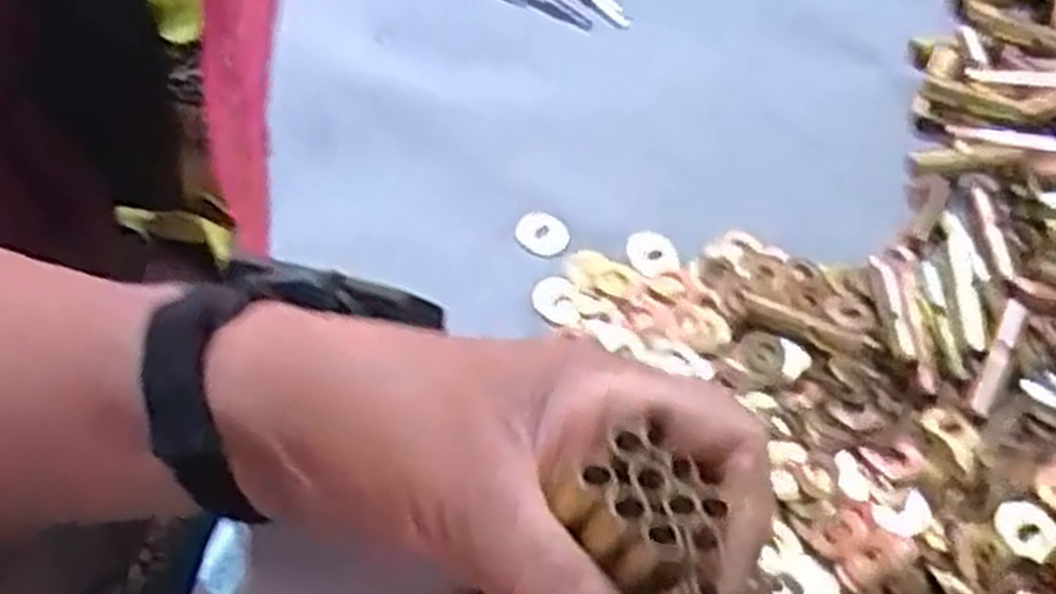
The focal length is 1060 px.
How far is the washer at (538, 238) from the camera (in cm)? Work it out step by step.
Opposite edges: (514, 235), (569, 235)
Physical size ≈ 2.1 cm
Size in pixels = 569 - 514 = 55 px
Depth = focal length × physical size / size in pixels = 1060 × 2.1 / 55 = 40.5 cm
